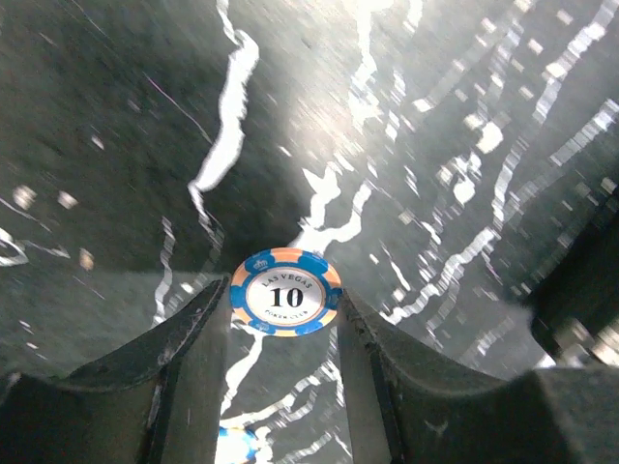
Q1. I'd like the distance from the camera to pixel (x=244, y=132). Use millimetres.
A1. Its depth is about 127mm.

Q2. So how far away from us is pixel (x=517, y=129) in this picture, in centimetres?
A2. Depth: 15.1cm.

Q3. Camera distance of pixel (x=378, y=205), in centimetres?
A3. Roughly 15.6cm from the viewpoint.

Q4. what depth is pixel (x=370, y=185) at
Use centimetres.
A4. 15.0cm, roughly.

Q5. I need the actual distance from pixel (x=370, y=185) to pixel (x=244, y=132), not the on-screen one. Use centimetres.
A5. 4.9cm or so.

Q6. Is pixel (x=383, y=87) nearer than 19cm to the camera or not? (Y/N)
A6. Y.

